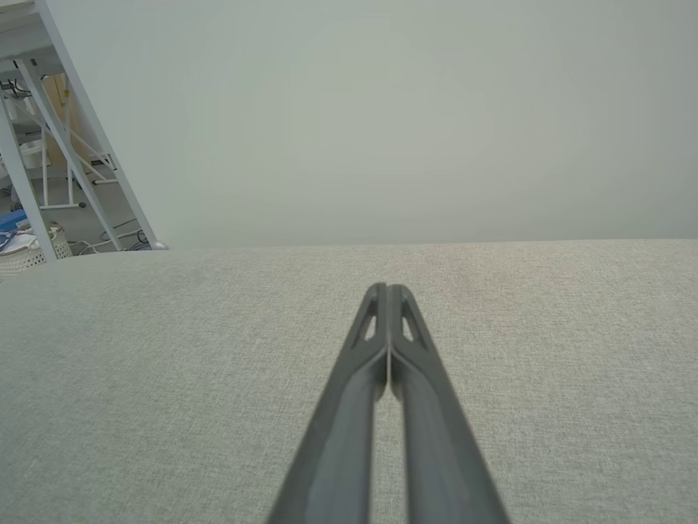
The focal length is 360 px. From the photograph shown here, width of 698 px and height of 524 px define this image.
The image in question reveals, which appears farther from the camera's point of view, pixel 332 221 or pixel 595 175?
pixel 332 221

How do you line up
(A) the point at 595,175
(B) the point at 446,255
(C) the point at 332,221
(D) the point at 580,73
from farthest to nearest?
(C) the point at 332,221
(A) the point at 595,175
(D) the point at 580,73
(B) the point at 446,255

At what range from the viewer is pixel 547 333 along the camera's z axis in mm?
275

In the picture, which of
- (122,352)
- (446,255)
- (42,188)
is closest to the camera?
(122,352)

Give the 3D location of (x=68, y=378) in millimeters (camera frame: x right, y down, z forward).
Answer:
(-245, 102, 323)

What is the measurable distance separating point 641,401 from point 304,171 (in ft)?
1.966

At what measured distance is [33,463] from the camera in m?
0.257

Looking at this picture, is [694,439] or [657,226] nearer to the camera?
[694,439]

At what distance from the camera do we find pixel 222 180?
740 millimetres

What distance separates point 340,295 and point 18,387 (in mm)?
299

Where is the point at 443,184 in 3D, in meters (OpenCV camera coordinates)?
(0.166, -0.137, 0.620)

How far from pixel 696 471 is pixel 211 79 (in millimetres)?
757

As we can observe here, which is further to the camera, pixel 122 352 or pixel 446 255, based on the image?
pixel 446 255

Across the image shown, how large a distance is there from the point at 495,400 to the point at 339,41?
542 mm

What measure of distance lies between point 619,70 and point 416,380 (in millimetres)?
611

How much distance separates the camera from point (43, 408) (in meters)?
0.299

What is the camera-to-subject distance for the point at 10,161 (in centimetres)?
101.5

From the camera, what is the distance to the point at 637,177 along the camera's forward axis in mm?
531

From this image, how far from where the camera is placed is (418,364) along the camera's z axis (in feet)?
0.245

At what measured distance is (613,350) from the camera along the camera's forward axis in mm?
252

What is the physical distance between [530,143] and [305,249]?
39.2 cm

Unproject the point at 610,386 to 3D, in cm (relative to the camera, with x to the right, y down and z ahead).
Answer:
(17.7, 8.5, 22.7)

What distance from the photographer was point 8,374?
0.345m
